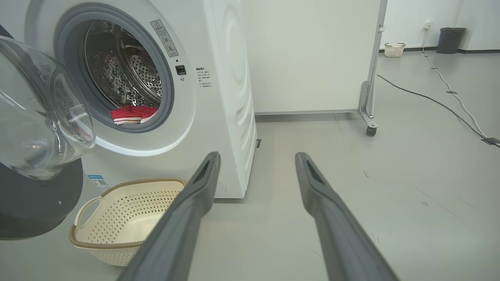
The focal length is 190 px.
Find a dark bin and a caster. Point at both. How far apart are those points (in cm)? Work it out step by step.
Dark bin: pixel (452, 34), depth: about 214.3 cm
Caster: pixel (370, 130), depth: about 96.6 cm
Gap across the image: about 220.0 cm
Depth gap = 214.3 - 96.6 = 117.7 cm
Distance = sqrt(gap across the image^2 + depth gap^2) = sqrt(220.0^2 + 117.7^2) = 249.5 cm
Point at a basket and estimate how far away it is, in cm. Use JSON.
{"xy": [113, 232], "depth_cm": 59.7}
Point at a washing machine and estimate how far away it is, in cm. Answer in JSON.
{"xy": [151, 53], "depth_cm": 44.4}
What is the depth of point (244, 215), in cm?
66.0
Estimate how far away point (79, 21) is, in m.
0.432
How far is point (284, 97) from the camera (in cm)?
107.2
